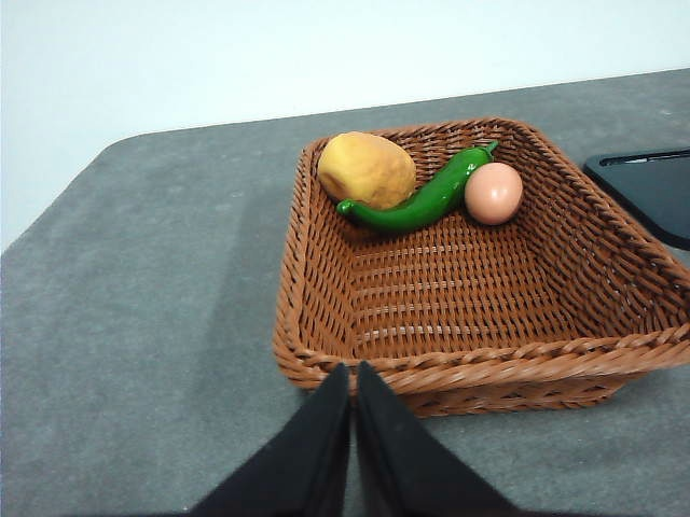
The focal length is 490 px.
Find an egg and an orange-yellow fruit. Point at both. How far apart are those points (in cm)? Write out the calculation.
Egg: at (495, 193), depth: about 36.0 cm
Orange-yellow fruit: at (367, 169), depth: about 34.9 cm
Difference across the image: about 9.6 cm
Depth difference = 36.0 - 34.9 = 1.1 cm
Distance = sqrt(difference across the image^2 + depth difference^2) = sqrt(9.6^2 + 1.1^2) = 9.7 cm
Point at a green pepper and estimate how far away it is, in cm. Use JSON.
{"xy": [427, 197], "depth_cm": 38.1}
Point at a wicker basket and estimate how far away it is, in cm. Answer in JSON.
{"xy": [452, 371], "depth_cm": 19.6}
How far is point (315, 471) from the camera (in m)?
0.077
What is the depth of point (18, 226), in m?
0.751
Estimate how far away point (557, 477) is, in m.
0.220
